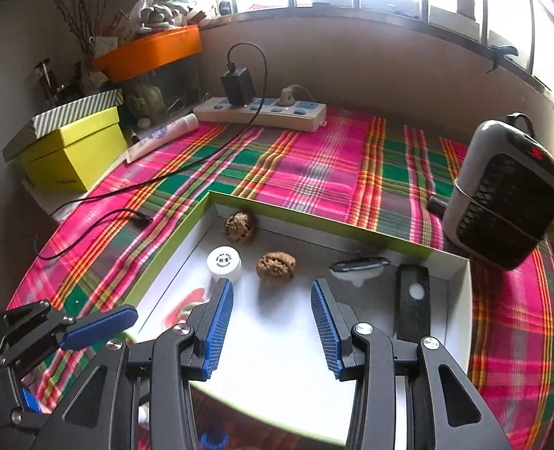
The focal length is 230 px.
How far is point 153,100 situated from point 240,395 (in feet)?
1.775

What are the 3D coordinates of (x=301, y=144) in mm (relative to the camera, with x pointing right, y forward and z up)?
(35, 320, 116)

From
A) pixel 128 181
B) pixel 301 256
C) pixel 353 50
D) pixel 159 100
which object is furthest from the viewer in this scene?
pixel 159 100

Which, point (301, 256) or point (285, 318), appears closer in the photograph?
point (285, 318)

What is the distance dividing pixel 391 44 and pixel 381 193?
1.090 ft

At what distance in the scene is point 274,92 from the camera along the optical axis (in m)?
0.475

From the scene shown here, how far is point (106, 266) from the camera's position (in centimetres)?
20.3

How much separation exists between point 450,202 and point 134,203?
0.366 m

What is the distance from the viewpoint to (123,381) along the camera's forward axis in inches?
1.94

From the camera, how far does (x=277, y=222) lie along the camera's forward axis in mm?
201

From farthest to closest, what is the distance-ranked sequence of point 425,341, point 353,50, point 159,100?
1. point 159,100
2. point 353,50
3. point 425,341

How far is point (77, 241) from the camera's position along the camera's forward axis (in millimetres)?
228

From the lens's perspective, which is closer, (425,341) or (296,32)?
(425,341)

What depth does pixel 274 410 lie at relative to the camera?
118 millimetres

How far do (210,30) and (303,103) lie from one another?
1.086 ft

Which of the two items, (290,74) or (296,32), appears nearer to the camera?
(296,32)

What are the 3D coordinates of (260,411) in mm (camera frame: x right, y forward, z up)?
(-10, 118, -124)

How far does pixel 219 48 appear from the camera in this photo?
429mm

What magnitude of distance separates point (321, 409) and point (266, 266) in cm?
11.1

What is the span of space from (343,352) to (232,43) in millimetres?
595

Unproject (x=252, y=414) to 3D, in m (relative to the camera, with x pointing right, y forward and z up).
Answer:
(-0.012, 0.091, -0.099)

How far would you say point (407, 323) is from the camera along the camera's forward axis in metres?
0.130

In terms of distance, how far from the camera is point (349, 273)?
152 millimetres
